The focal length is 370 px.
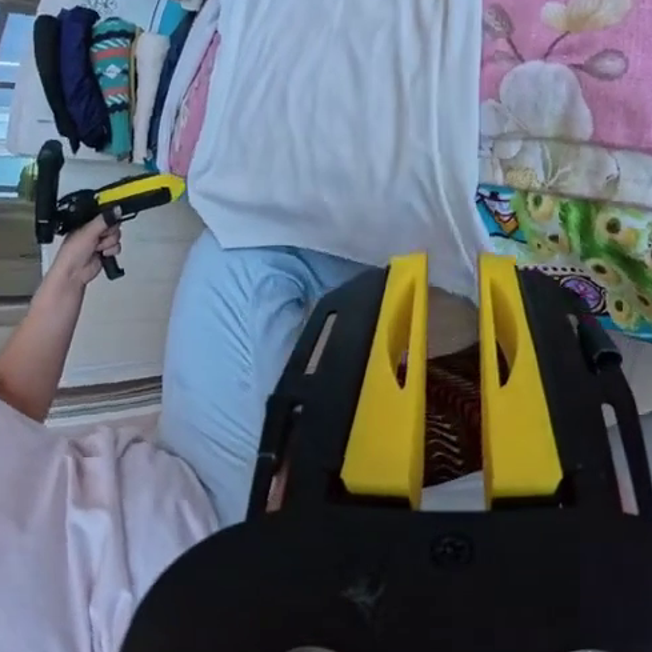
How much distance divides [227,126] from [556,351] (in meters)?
0.477

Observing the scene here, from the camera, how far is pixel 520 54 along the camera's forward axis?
129 millimetres

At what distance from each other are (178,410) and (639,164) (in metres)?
0.525

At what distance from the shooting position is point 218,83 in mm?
453

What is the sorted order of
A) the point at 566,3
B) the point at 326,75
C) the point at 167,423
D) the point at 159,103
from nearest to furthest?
the point at 566,3, the point at 326,75, the point at 167,423, the point at 159,103

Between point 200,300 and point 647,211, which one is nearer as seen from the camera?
point 647,211

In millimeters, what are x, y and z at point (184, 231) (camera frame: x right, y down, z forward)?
(-625, -376, 1578)

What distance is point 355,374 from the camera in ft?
0.271

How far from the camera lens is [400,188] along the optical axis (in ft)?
0.770

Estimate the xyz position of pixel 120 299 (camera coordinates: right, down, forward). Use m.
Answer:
(-0.894, -0.079, 1.554)

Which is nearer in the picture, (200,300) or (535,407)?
(535,407)

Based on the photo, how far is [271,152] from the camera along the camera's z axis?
0.353 m

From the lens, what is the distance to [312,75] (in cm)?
26.9

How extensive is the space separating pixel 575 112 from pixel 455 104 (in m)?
0.069

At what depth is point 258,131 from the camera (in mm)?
363

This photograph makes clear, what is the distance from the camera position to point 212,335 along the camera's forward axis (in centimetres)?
48.7

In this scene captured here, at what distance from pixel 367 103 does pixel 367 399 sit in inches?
8.83

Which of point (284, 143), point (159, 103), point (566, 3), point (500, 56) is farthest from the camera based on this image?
point (159, 103)

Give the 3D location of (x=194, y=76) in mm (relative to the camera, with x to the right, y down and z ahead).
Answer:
(-276, -428, 590)

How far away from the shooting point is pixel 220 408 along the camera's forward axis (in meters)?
0.453

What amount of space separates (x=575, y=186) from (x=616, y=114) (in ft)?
0.133

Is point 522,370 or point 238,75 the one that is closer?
point 522,370

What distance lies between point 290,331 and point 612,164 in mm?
446
